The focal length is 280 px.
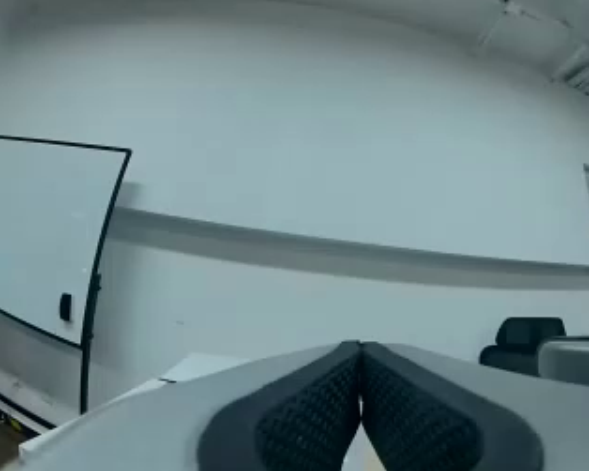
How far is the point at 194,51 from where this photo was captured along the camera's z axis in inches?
60.64

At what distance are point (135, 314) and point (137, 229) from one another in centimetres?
42.6

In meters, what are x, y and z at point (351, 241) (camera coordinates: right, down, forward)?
(0.257, 0.028, 1.267)

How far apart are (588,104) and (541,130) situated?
2.713ft

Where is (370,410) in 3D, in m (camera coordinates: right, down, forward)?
(0.026, 0.067, 0.097)

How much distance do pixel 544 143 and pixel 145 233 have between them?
245.5cm

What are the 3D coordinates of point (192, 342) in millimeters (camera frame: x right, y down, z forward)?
(-497, 511, 1343)

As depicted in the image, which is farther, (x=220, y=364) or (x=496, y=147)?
(x=496, y=147)

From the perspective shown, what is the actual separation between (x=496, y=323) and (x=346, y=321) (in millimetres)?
804

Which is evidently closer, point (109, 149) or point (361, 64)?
point (109, 149)

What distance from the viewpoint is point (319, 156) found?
4.450 feet

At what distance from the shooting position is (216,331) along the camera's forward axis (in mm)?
1344

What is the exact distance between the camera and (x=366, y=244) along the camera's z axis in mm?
1268

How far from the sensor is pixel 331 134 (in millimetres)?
1377

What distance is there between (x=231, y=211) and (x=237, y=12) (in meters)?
1.407

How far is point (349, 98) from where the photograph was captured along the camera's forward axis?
4.651 ft

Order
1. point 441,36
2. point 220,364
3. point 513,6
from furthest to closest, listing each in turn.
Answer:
point 441,36
point 513,6
point 220,364

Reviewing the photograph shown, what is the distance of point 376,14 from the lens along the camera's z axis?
59.56 inches

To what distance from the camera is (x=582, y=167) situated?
126.8 cm

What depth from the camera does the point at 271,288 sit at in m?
1.364

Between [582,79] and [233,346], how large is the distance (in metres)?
3.087

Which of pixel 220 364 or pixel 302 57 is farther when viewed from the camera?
pixel 302 57

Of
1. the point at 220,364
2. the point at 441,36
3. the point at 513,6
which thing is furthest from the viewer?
the point at 441,36
